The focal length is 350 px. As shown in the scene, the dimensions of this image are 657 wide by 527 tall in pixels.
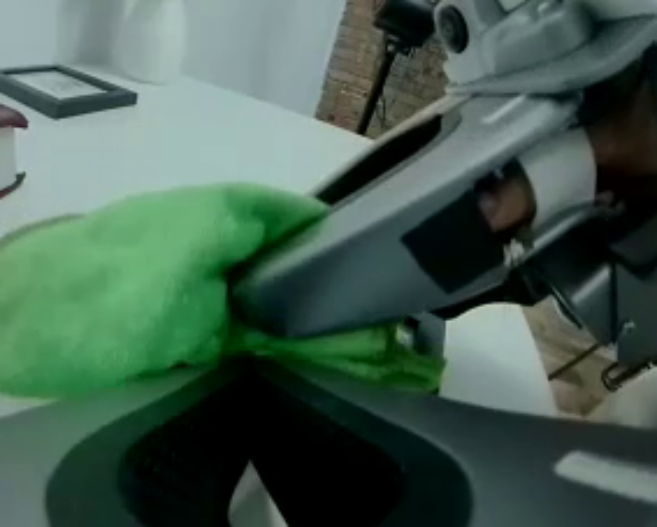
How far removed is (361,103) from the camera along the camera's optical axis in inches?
68.97

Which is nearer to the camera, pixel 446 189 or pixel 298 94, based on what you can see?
pixel 446 189

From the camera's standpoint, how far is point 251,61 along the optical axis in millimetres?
1080

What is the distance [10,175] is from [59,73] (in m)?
0.28

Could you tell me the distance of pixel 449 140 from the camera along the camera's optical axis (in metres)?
0.09

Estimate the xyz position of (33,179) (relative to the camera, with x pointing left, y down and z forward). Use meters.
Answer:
(0.181, -0.047, 0.164)

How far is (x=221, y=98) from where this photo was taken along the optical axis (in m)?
0.45

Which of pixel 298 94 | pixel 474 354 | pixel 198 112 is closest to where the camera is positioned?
pixel 474 354

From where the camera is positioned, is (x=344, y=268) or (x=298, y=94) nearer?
(x=344, y=268)

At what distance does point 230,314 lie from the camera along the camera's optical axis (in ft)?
0.34

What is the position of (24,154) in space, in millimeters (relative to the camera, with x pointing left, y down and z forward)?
(209, -70, 177)

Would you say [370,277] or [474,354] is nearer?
[370,277]

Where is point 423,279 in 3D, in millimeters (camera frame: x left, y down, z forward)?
(-23, 4, 86)

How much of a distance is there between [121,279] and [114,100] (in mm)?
327

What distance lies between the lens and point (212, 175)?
10.02 inches

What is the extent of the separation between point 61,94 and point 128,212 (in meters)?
0.31

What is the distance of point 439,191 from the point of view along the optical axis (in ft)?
0.25

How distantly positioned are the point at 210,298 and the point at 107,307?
0.093 ft

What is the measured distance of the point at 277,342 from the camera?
0.11 m

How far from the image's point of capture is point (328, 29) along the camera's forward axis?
5.047 feet

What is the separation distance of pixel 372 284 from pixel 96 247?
0.07 meters

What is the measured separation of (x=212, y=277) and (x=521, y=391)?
181mm

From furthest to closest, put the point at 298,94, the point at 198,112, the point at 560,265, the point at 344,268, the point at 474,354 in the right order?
the point at 298,94
the point at 198,112
the point at 474,354
the point at 560,265
the point at 344,268
